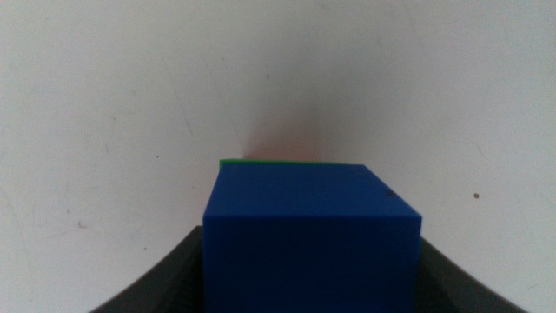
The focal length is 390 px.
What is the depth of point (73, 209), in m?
0.232
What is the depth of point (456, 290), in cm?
8.2
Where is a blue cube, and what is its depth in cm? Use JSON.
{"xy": [311, 230], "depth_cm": 9.7}
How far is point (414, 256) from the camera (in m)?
0.098
